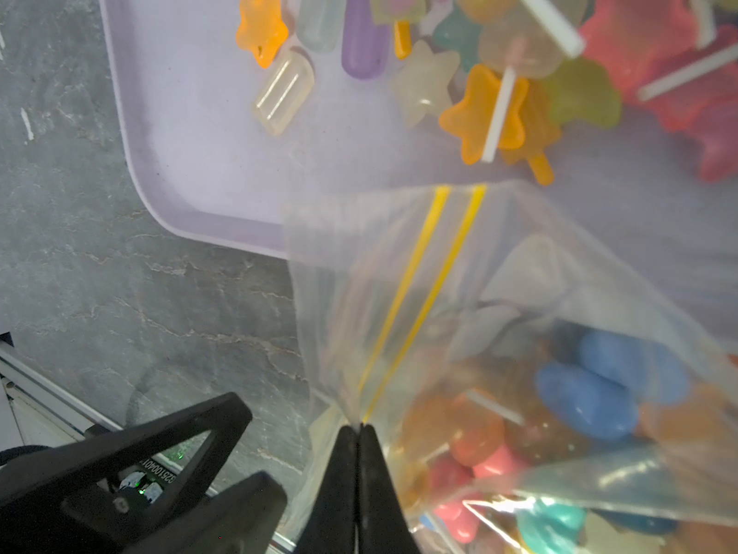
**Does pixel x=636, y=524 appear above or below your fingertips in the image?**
Below.

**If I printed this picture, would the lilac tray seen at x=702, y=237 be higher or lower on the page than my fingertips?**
Higher.

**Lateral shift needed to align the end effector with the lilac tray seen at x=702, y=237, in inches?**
Right by 3.5 in.

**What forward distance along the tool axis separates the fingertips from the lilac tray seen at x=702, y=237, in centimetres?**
1.1 cm.

